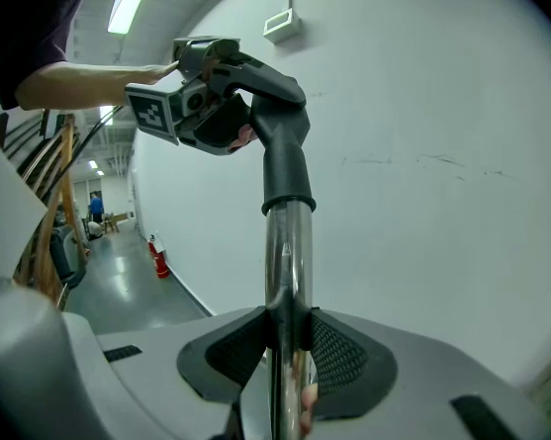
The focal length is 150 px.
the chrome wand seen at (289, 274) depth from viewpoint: 94 mm
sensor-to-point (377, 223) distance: 241 mm
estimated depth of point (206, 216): 600 mm
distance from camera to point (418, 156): 178 mm
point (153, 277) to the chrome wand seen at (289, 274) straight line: 1513 mm
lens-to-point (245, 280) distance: 514 mm
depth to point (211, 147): 162 mm
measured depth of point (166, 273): 1099 mm
